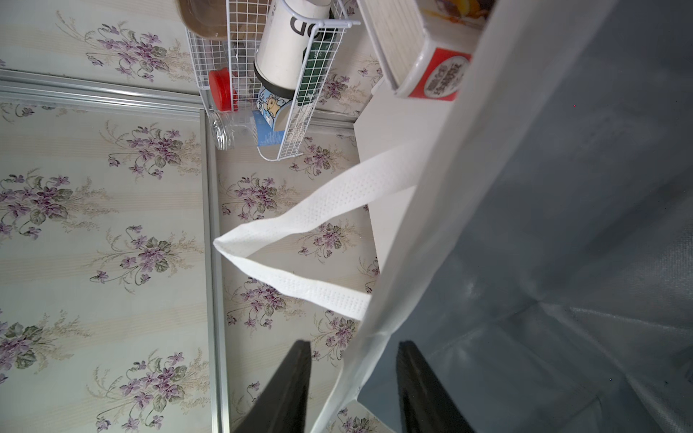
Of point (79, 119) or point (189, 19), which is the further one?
point (79, 119)

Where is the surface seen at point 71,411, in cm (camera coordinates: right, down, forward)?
(-46.0, 30.3, 40.1)

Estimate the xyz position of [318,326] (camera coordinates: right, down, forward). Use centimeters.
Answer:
(-7.5, 25.2, 59.1)

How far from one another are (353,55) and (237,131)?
305mm

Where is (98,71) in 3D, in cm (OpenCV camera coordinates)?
(-49.8, -26.7, 48.0)

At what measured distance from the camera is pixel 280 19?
28.4 cm

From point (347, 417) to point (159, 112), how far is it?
0.795 metres

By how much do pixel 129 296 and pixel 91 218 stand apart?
16.1 cm

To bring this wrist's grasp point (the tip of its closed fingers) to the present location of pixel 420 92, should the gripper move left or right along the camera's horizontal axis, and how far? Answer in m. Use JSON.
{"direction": "right", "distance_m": 0.038}

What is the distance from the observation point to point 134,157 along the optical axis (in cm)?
52.4

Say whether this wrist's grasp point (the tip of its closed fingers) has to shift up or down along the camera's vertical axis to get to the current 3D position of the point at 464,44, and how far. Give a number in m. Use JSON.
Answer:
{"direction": "up", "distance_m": 0.127}

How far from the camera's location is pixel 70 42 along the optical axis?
1.400 feet

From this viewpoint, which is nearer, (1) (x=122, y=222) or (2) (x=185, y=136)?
(1) (x=122, y=222)

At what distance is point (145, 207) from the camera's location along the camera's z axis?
512mm

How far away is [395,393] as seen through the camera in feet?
0.544

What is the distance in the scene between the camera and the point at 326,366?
578mm

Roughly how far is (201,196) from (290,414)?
594 mm

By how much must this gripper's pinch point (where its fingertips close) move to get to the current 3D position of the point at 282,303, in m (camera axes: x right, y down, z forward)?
(-0.158, 0.143, 0.478)

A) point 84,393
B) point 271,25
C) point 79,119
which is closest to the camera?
point 271,25

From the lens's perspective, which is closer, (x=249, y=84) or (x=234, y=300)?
(x=249, y=84)

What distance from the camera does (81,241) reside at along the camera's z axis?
45.7cm

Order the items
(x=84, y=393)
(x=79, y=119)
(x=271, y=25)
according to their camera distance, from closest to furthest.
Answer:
(x=271, y=25)
(x=84, y=393)
(x=79, y=119)

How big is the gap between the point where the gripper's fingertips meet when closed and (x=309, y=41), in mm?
309

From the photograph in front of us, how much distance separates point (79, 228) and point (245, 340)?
0.375 meters

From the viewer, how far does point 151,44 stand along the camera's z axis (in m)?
0.456

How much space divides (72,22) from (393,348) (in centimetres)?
66.8

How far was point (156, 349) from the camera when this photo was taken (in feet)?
1.521
